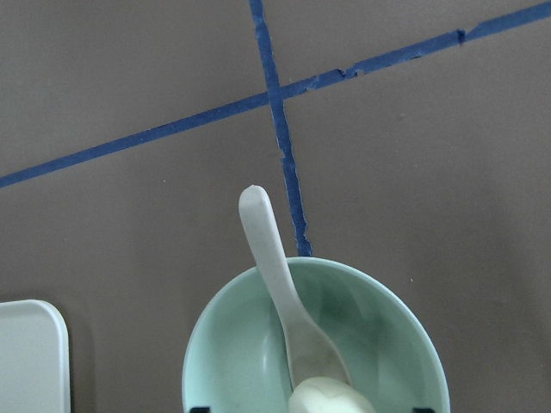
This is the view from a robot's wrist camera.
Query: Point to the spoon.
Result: (275, 275)
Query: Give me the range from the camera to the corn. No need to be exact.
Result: No corn in this image.
